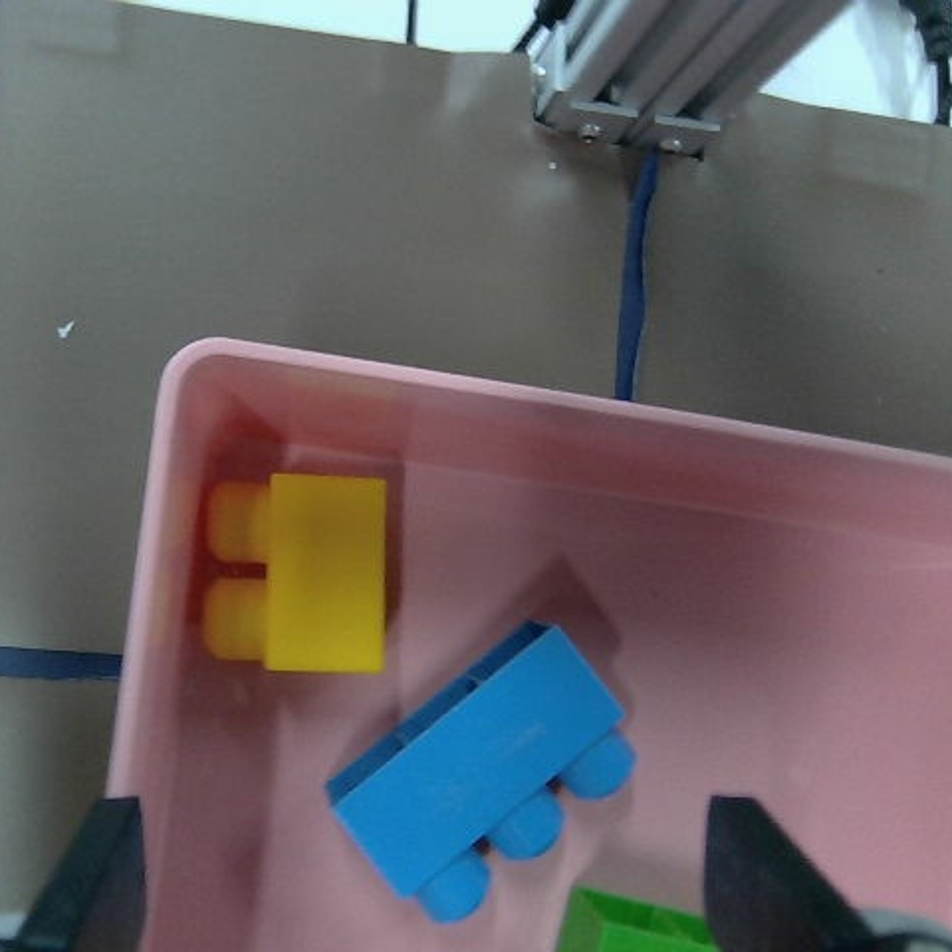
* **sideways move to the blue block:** 21 mm right
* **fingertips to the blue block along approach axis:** 130 mm
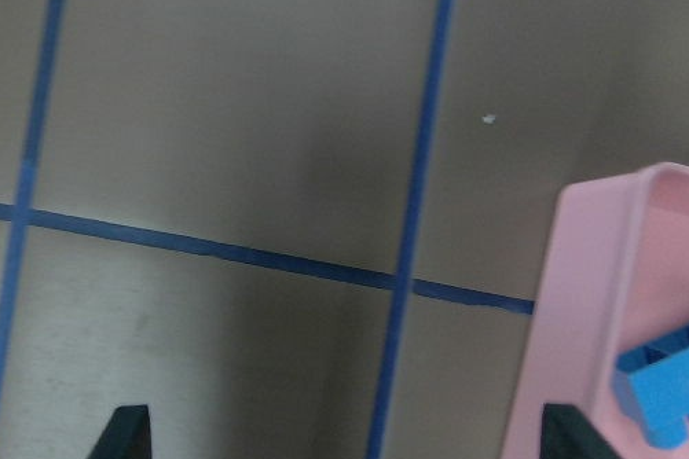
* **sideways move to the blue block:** 215 mm right
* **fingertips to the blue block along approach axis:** 220 mm
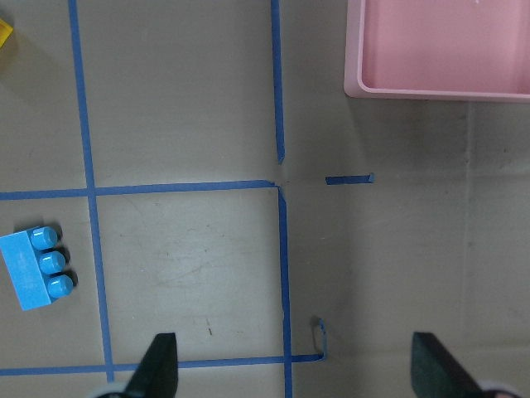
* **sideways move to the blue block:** 298 mm left
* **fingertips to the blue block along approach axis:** 300 mm
